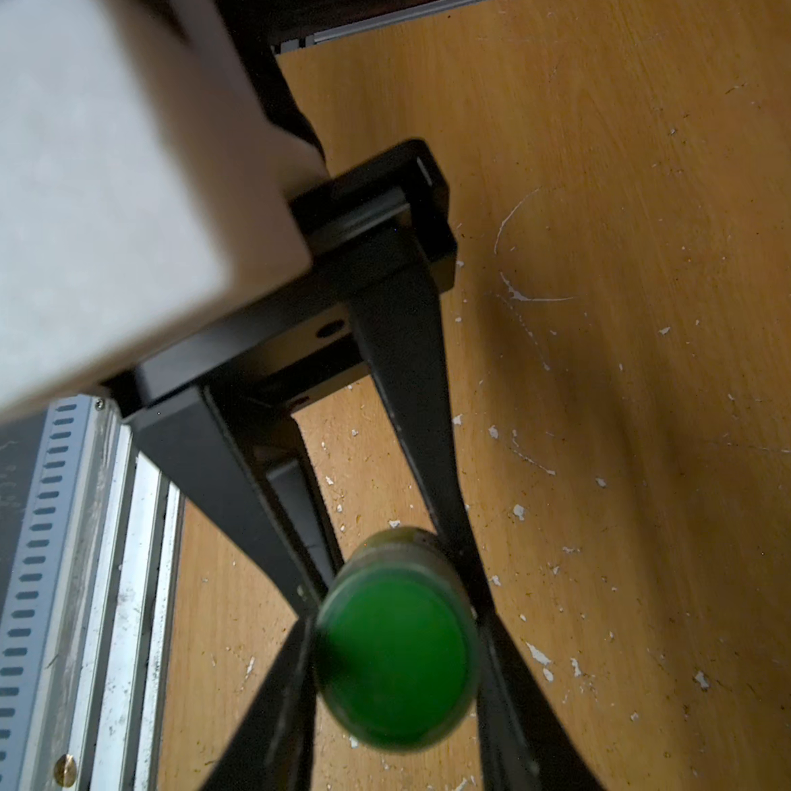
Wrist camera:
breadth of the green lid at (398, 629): 0.03 metres
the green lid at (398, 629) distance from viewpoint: 0.08 metres
